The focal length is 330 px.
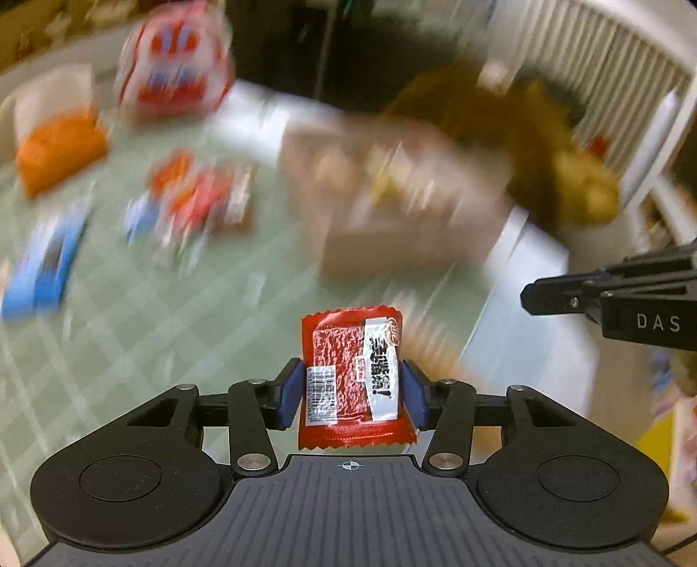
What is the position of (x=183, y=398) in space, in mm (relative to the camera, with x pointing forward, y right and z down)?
(82, -48, 32)

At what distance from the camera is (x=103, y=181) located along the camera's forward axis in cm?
32.8

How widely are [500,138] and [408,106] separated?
0.24 meters

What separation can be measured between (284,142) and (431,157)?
0.20 meters

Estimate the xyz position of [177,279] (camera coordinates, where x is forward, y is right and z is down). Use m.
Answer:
(0.258, -0.151, -0.008)

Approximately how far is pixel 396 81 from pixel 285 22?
102.5 centimetres

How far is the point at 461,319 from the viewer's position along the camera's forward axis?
288 millimetres

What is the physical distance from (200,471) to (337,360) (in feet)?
0.31

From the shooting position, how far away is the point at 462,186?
36.3 centimetres

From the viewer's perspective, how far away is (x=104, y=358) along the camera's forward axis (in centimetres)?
19.6

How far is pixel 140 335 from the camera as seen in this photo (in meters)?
0.22

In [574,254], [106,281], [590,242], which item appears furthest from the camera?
[590,242]

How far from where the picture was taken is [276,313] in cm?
25.6

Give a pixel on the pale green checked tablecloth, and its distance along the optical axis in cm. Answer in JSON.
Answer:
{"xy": [144, 314], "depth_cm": 22.9}

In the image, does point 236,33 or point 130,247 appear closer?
point 130,247

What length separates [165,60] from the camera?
363mm

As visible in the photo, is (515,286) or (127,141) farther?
(127,141)

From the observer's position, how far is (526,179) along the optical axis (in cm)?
56.8
